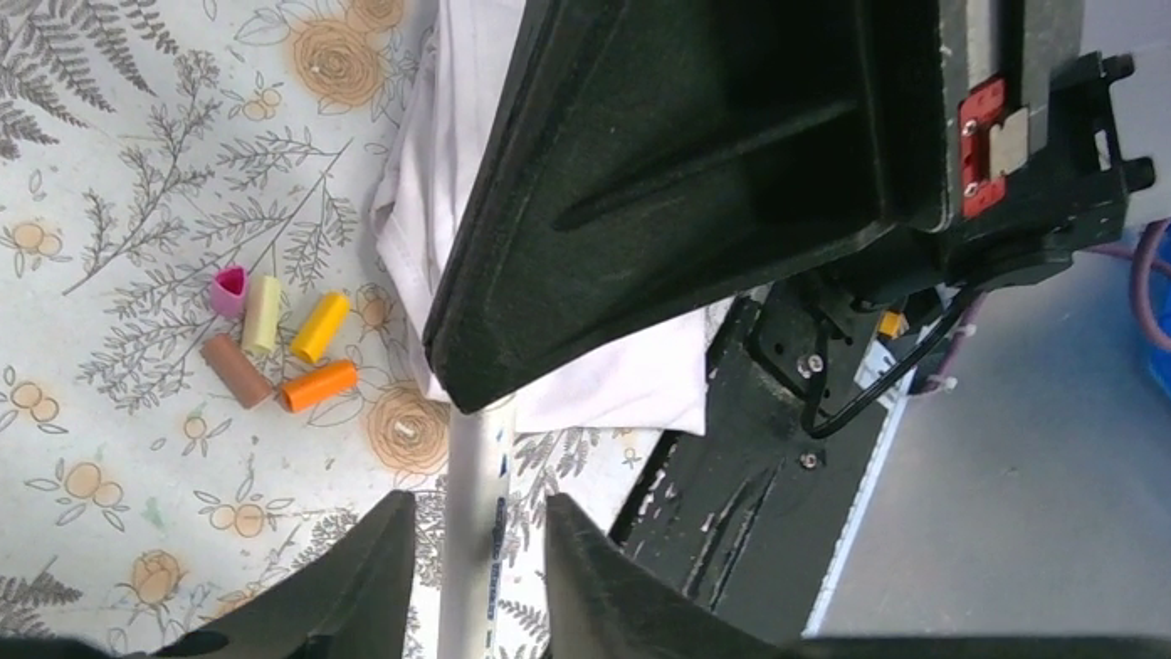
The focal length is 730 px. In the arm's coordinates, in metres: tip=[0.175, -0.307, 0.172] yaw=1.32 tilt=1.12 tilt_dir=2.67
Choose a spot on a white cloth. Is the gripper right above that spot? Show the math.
White cloth: at (632, 385)
Going straight down, the gripper lands at: (477, 504)
Offset right in the image ≈ 0.136 m
Offset up in the image ≈ 0.068 m
Image right, in the arm's axes = (cos(yaw), sin(yaw)) = (cos(1.32), sin(1.32)) = (0.248, 0.969)
Image up, in the arm's axes = (-sin(yaw), cos(yaw)) = (-0.969, 0.248)
Move = offset right * image right + offset up * image up = 0.136 * (0.248, 0.969) + 0.068 * (-0.969, 0.248) = (-0.032, 0.149) m
Goal = tip + move = (0.175, -0.307) + (-0.032, 0.149) = (0.143, -0.158) m
Distance to move = sqrt((-0.032)^2 + 0.149^2) = 0.152 m
Lined up (within 0.02 m)? 0.152 >= 0.02, so no
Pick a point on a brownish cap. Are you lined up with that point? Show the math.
Brownish cap: at (247, 385)
Going straight down, the gripper lands at: (477, 504)
Offset right in the image ≈ -0.033 m
Offset up in the image ≈ 0.056 m
Image right, in the arm's axes = (cos(yaw), sin(yaw)) = (cos(1.32), sin(1.32)) = (0.248, 0.969)
Image up, in the arm's axes = (-sin(yaw), cos(yaw)) = (-0.969, 0.248)
Move = offset right * image right + offset up * image up = -0.033 * (0.248, 0.969) + 0.056 * (-0.969, 0.248) = (-0.062, -0.018) m
Goal = tip + move = (0.175, -0.307) + (-0.062, -0.018) = (0.113, -0.325) m
Distance to move = sqrt((-0.062)^2 + (-0.018)^2) = 0.065 m
Lined up (within 0.02 m)? 0.065 >= 0.02, so no
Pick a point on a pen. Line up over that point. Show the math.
Pen: at (479, 432)
Going straight down, the gripper lands at: (477, 504)
Offset right in the image ≈ -0.004 m
Offset up in the image ≈ 0.012 m
Image right, in the arm's axes = (cos(yaw), sin(yaw)) = (cos(1.32), sin(1.32)) = (0.248, 0.969)
Image up, in the arm's axes = (-sin(yaw), cos(yaw)) = (-0.969, 0.248)
Move = offset right * image right + offset up * image up = -0.004 * (0.248, 0.969) + 0.012 * (-0.969, 0.248) = (-0.013, -0.001) m
Goal = tip + move = (0.175, -0.307) + (-0.013, -0.001) = (0.162, -0.308) m
Distance to move = sqrt((-0.013)^2 + (-0.001)^2) = 0.013 m
Lined up already (within 0.02 m)? 0.013 < 0.02, so yes
